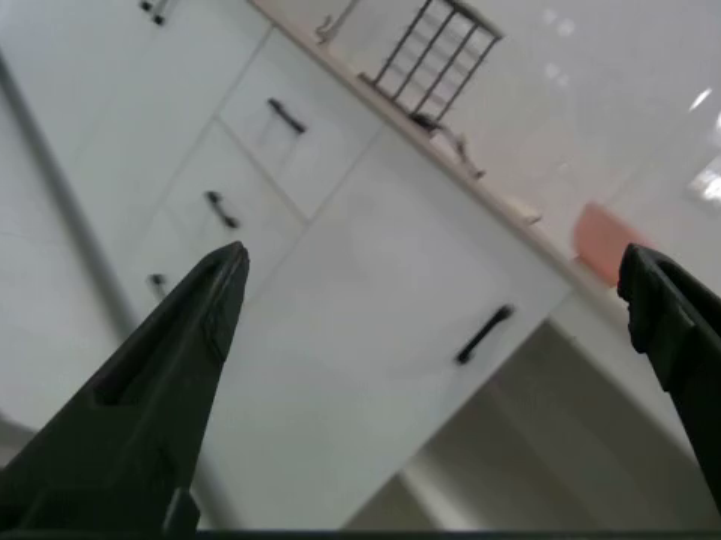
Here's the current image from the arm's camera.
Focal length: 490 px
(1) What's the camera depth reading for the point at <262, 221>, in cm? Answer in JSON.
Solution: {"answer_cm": 91.7}
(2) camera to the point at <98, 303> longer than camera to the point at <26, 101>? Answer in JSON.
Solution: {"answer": false}
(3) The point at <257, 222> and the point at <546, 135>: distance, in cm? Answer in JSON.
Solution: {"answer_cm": 78.7}
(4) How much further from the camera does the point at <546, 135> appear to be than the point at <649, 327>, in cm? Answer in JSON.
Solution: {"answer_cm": 113.6}
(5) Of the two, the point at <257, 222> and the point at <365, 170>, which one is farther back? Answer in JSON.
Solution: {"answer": "point at <257, 222>"}
